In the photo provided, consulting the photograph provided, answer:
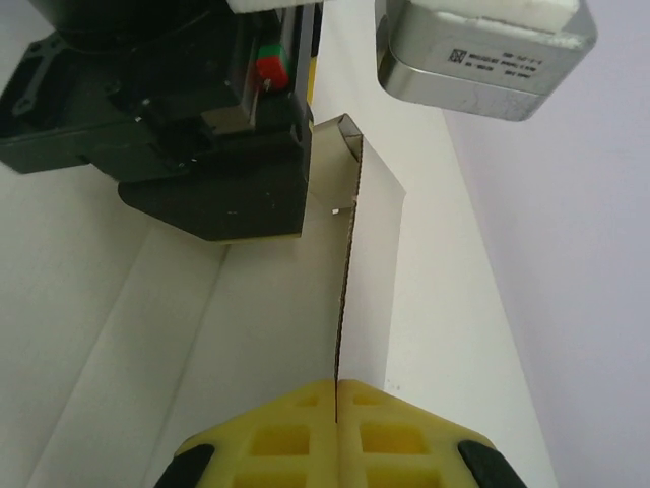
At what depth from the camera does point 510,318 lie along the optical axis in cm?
51.8

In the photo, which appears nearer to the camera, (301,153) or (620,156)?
(301,153)

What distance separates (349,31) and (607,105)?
26.9 cm

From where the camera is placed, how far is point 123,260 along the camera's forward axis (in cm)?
16.7

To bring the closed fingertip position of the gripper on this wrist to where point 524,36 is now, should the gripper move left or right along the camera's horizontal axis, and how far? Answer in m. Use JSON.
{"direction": "right", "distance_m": 0.031}

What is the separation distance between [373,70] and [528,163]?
21.6 centimetres

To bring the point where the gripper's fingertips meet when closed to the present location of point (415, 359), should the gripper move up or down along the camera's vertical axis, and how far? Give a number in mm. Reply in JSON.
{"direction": "down", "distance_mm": 60}

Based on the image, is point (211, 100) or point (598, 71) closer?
point (211, 100)

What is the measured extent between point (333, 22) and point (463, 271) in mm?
278

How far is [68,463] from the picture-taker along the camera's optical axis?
140 millimetres

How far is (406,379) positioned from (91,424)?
0.226m

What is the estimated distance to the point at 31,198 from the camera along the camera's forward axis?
0.146 m

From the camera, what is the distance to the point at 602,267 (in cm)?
43.8

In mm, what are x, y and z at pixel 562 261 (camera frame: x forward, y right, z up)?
(462, 276, -21)

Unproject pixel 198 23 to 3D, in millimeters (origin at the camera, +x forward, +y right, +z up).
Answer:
(79, -26, 44)

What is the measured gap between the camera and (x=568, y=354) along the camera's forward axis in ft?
1.612

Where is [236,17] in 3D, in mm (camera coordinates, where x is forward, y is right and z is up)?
(78, -18, 45)

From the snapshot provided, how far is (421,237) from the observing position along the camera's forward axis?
1.228 feet

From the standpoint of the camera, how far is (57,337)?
0.473ft

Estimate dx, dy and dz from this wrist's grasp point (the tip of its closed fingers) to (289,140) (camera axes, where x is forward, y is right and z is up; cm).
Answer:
(0.8, -1.1, 6.2)

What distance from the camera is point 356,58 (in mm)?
344

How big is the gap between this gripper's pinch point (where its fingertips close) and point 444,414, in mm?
295

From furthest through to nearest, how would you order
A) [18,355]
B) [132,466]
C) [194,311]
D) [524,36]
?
[194,311] > [132,466] > [18,355] > [524,36]

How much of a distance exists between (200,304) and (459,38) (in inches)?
6.44

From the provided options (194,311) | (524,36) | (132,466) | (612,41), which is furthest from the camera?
(612,41)

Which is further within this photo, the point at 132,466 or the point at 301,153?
the point at 132,466

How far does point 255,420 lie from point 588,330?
51.8cm
